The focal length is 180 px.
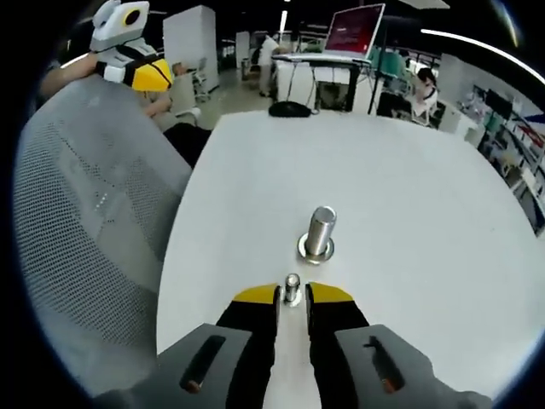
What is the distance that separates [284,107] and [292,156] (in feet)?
0.670

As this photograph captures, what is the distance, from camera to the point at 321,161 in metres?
0.293

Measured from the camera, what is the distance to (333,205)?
0.226 m

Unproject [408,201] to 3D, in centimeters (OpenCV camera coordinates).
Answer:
(21.3, -0.5, 22.6)

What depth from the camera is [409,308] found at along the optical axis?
0.127 metres

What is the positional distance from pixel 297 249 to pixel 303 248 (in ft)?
0.056

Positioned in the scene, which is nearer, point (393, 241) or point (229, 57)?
point (393, 241)

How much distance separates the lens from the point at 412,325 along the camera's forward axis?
112 mm

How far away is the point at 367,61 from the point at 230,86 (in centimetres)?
507.2

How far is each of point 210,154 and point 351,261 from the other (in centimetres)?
29.7

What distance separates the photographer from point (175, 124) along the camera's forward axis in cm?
78.0

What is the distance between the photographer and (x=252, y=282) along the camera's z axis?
0.545ft

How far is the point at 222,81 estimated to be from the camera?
15.130 ft

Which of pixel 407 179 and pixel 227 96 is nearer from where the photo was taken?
pixel 407 179

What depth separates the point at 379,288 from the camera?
0.149m

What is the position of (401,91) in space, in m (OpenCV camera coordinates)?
(1.586, -1.441, 1.503)

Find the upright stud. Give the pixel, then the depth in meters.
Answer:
[319,232], 0.140 meters

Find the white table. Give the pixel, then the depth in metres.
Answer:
[409, 187], 0.245 metres

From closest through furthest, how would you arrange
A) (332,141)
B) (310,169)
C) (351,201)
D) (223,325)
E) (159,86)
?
1. (223,325)
2. (159,86)
3. (351,201)
4. (310,169)
5. (332,141)

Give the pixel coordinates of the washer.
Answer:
(297, 300)
